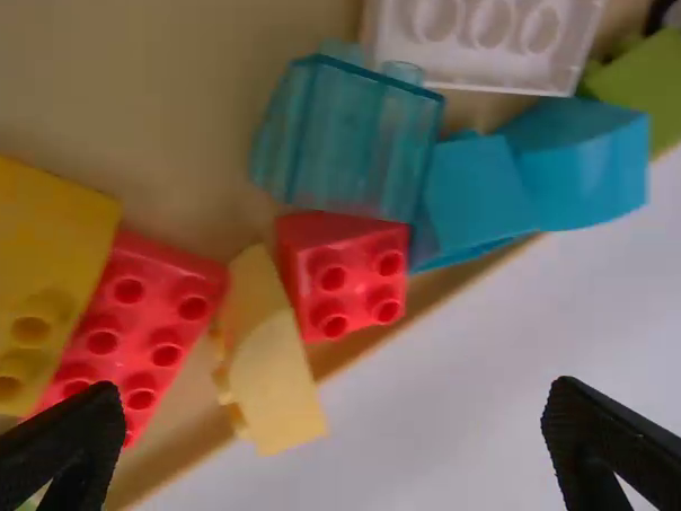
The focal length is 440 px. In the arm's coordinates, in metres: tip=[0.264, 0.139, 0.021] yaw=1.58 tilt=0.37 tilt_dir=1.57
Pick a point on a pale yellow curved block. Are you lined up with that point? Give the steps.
Pale yellow curved block: at (273, 376)
Spot straight below the gripper: (305, 345)
Offset right in the image ≈ -0.009 m
Offset up in the image ≈ -0.008 m
Image right, in the arm's axes = (cos(yaw), sin(yaw)) = (cos(1.58), sin(1.58)) = (-0.009, 1.000)
Image up, in the arm's axes = (-sin(yaw), cos(yaw)) = (-1.000, -0.009)
Move = offset right * image right + offset up * image up = -0.009 * (-0.009, 1.000) + (-0.008) * (-1.000, -0.009) = (0.008, -0.009) m
New position = tip + move = (0.264, 0.139) + (0.008, -0.009) = (0.272, 0.130) m
Distance to move = sqrt(0.008^2 + (-0.009)^2) = 0.012 m
Lined up (within 0.02 m)? 0.012 < 0.02, so yes
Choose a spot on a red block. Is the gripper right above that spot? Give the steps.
Red block: at (346, 275)
Spot straight below the gripper: (305, 345)
Offset right in the image ≈ 0.015 m
Offset up in the image ≈ 0.013 m
Image right, in the arm's axes = (cos(yaw), sin(yaw)) = (cos(1.58), sin(1.58)) = (-0.009, 1.000)
Image up, in the arm's axes = (-sin(yaw), cos(yaw)) = (-1.000, -0.009)
Move = offset right * image right + offset up * image up = 0.015 * (-0.009, 1.000) + 0.013 * (-1.000, -0.009) = (-0.013, 0.015) m
New position = tip + move = (0.264, 0.139) + (-0.013, 0.015) = (0.251, 0.154) m
Distance to move = sqrt((-0.013)^2 + 0.015^2) = 0.01985 m
Lined up (within 0.02 m)? 0.01985 < 0.02, so yes
